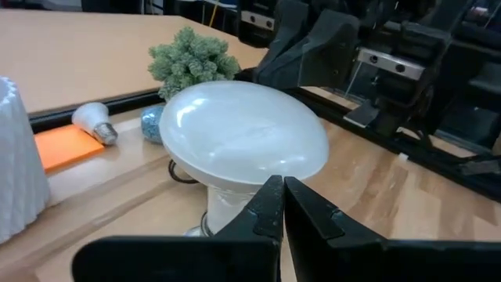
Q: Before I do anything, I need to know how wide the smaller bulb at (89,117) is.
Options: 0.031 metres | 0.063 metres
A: 0.063 metres
